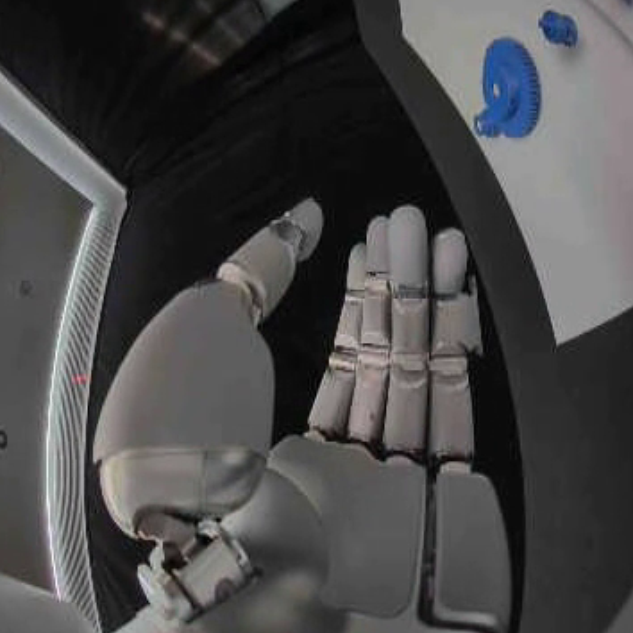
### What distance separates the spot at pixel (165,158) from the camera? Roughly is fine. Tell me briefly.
That's 128 cm.

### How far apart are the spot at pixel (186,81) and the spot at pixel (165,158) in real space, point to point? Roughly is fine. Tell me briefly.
About 49 cm.

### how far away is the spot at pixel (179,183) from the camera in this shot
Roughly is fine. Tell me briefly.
Depth: 113 cm.

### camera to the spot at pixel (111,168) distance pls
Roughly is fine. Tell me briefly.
115 cm or so.

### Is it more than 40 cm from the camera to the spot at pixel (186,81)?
Yes

